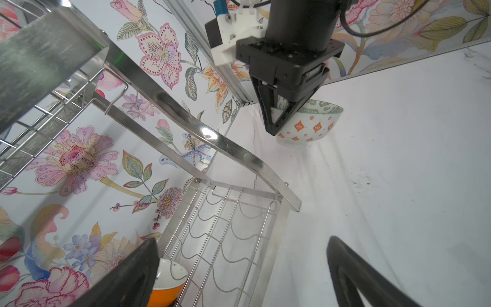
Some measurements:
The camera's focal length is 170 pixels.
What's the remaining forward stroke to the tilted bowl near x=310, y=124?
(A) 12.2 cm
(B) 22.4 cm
A
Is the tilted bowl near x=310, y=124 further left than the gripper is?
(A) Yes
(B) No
B
